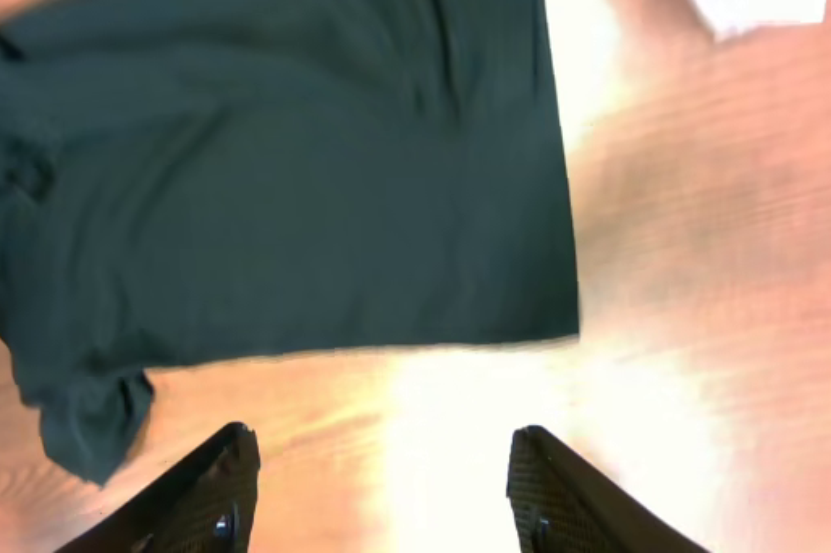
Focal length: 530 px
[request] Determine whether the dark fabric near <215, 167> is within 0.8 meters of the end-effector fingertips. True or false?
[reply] True
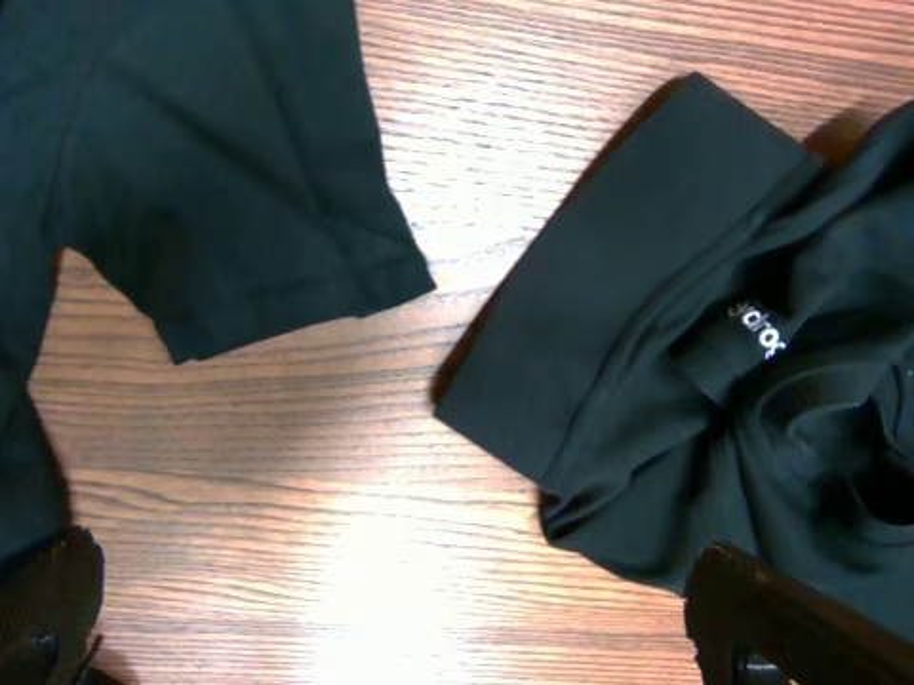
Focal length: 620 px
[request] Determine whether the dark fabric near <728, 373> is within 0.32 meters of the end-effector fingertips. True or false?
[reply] True
